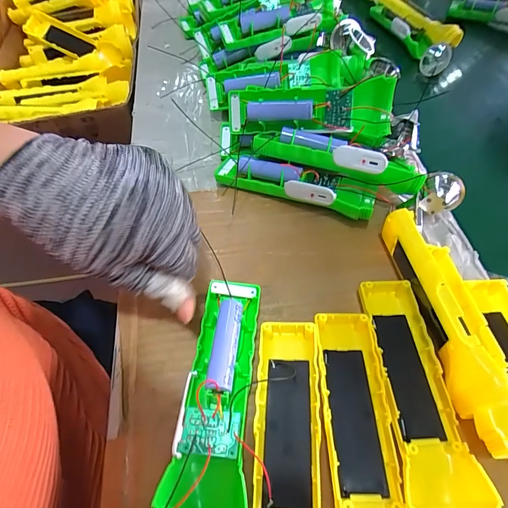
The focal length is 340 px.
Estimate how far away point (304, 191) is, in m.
0.32
